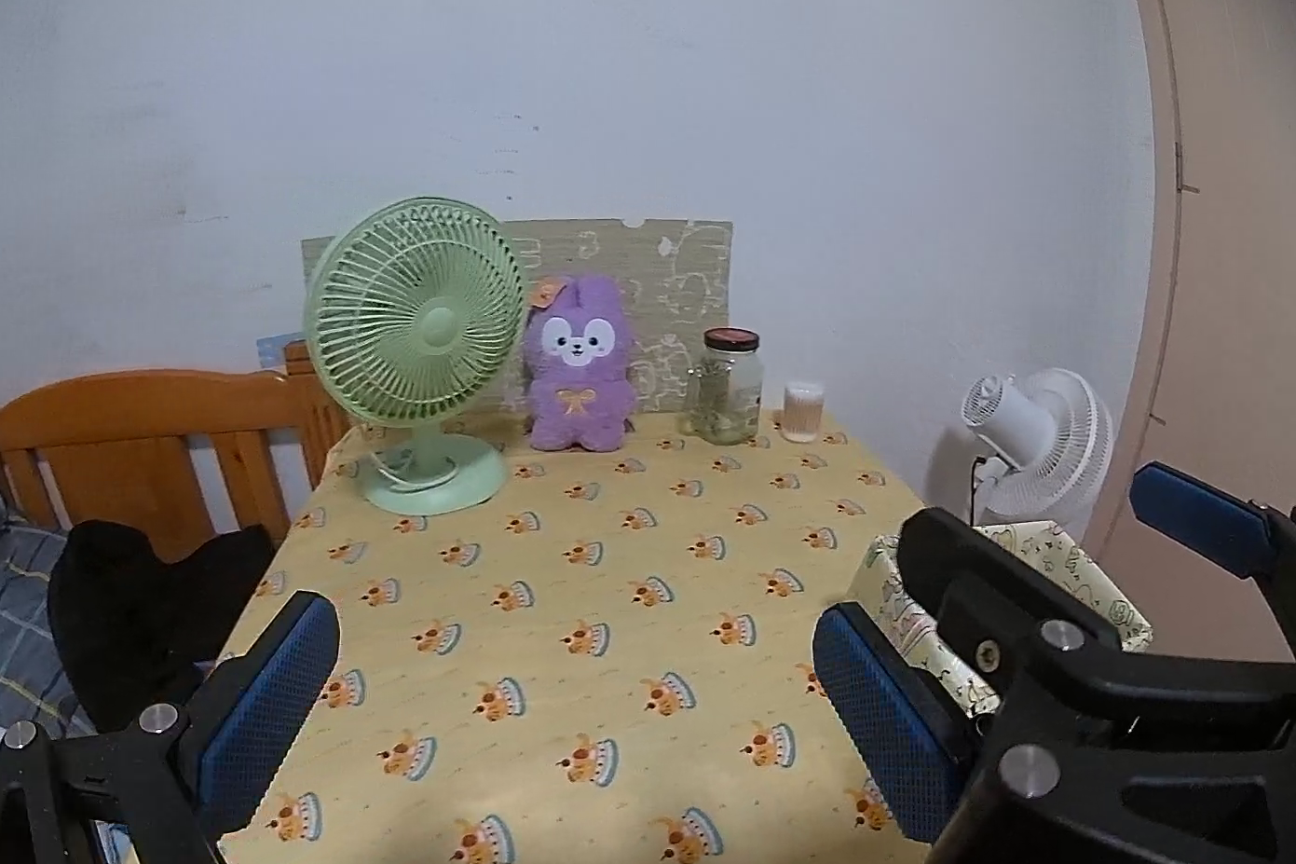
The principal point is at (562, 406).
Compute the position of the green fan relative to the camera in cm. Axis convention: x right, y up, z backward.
-13.5, 9.8, -47.2
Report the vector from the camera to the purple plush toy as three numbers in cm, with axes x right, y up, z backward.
0.9, 11.5, -70.3
